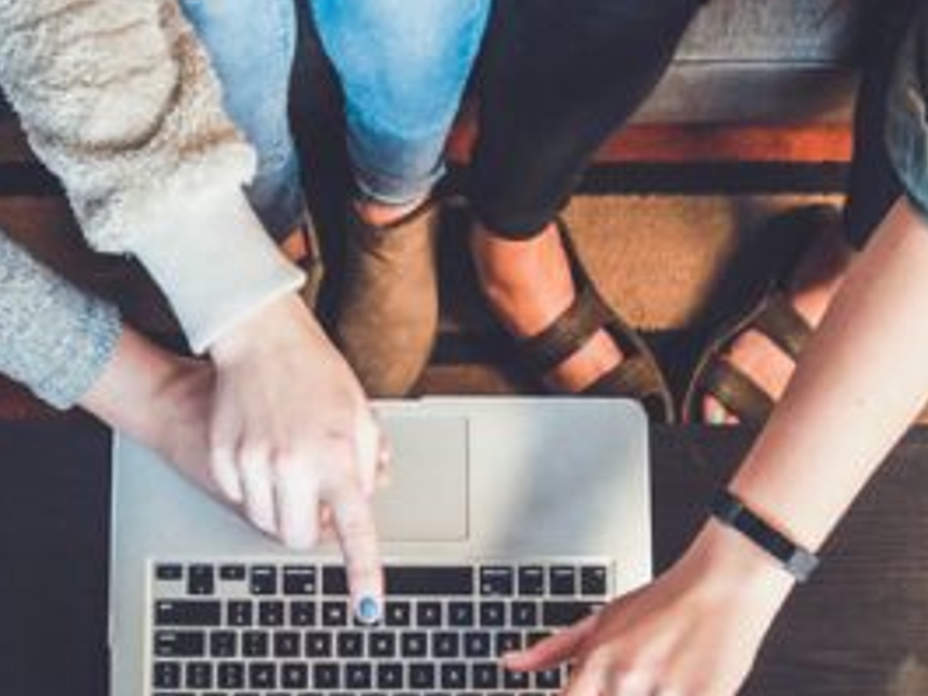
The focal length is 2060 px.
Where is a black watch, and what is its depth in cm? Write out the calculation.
Pixel: (765, 536)
Opposite edges: (716, 501), (810, 571)
Apparent size = sqrt((810 - 716)^2 + (571 - 501)^2) = 117 px
Physical size: about 6.4 cm
Distance from the camera = focal length * physical size / apparent size = 2060 * 6.4 / 117 = 112.7 cm
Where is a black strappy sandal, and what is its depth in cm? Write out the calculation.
Pixel: (765, 323)
Opposite edges: (702, 421), (821, 204)
Apparent size = sqrt((821 - 702)^2 + (421 - 204)^2) = 247 px
Physical size: about 19.3 cm
Distance from the camera = focal length * physical size / apparent size = 2060 * 19.3 / 247 = 161.0 cm
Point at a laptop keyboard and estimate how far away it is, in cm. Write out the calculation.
Pixel: (351, 666)
Opposite edges: (152, 662), (607, 596)
Apparent size = sqrt((607 - 152)^2 + (662 - 596)^2) = 460 px
Physical size: about 26.1 cm
Distance from the camera = focal length * physical size / apparent size = 2060 * 26.1 / 460 = 116.9 cm
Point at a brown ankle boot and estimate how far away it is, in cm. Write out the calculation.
Pixel: (390, 299)
Opposite edges: (379, 396), (397, 222)
Apparent size = sqrt((397 - 379)^2 + (396 - 222)^2) = 175 px
Physical size: about 13.4 cm
Distance from the camera = focal length * physical size / apparent size = 2060 * 13.4 / 175 = 157.7 cm
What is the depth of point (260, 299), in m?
1.151
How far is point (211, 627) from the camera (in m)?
1.168
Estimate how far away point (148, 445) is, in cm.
117.1
